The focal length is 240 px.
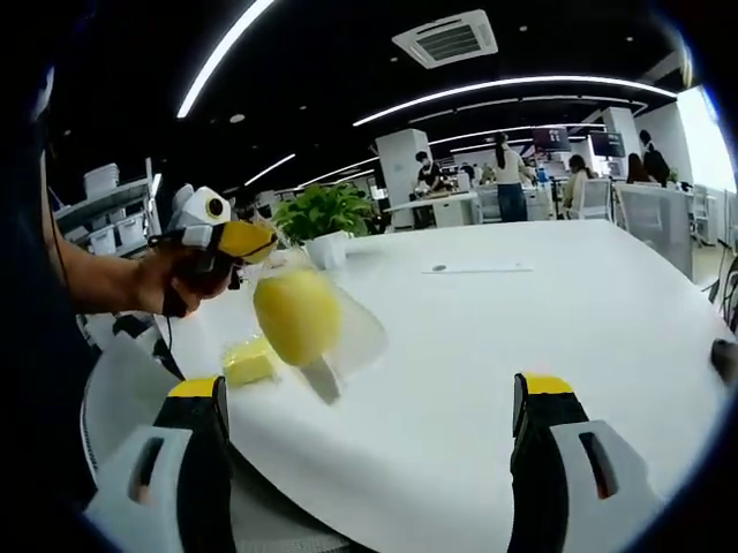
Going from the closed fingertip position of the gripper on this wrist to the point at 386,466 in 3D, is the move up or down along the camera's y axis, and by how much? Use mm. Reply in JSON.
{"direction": "down", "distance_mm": 123}

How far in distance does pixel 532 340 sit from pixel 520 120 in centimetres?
612.7

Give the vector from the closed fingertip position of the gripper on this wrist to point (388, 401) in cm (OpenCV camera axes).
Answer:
(0.9, 9.6, 12.9)

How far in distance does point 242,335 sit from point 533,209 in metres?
3.315

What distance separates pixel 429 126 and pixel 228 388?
6.294 m

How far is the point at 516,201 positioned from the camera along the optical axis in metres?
2.348

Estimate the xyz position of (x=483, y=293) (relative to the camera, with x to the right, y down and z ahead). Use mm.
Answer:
(228, 41, 454)

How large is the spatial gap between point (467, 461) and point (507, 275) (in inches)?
17.51

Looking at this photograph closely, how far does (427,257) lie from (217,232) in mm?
684

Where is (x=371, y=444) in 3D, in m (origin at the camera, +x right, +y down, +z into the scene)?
(0.001, 0.172, 0.200)

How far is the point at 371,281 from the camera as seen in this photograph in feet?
2.232

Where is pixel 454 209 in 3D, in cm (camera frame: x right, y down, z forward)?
(112.0, -85.2, 303.5)

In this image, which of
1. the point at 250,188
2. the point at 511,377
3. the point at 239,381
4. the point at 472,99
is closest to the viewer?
the point at 511,377

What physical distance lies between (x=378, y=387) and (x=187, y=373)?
1.347 ft

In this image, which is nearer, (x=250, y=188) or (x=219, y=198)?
(x=219, y=198)

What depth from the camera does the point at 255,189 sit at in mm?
5277

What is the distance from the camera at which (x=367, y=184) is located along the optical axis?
572.8 centimetres

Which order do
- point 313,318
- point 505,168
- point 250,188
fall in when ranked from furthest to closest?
point 250,188, point 505,168, point 313,318

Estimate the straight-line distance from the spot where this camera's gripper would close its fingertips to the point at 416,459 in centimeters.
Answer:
12.8

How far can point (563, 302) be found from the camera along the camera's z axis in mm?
330

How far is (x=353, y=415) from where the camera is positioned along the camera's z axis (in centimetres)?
24.5

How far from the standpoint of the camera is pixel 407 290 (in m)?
0.562

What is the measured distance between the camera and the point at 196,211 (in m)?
0.223

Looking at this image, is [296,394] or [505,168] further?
[505,168]

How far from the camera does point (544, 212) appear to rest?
2518 mm

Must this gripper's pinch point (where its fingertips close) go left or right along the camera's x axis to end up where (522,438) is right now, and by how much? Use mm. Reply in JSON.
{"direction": "right", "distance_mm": 42}

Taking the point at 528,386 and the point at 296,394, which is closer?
the point at 528,386
